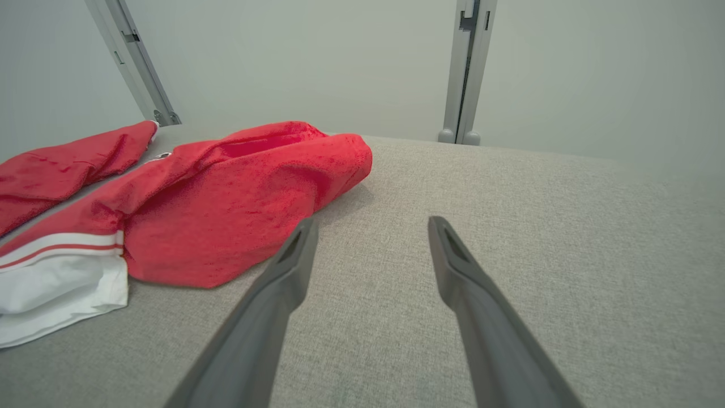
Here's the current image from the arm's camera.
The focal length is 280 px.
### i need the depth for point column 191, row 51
Maybe 83.6 cm.

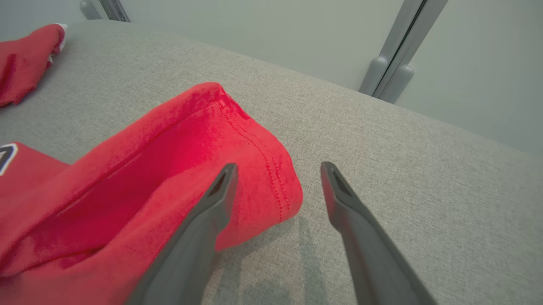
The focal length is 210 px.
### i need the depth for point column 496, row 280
Maybe 15.4 cm.

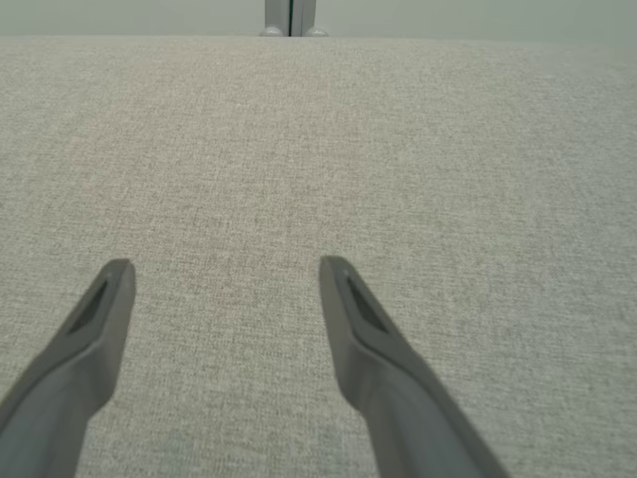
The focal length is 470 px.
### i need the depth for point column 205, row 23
Maybe 69.4 cm.

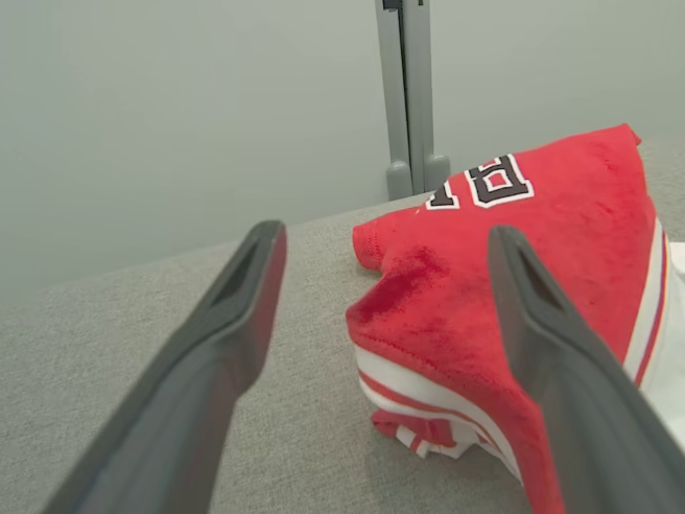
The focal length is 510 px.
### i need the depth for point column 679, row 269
Maybe 24.0 cm.

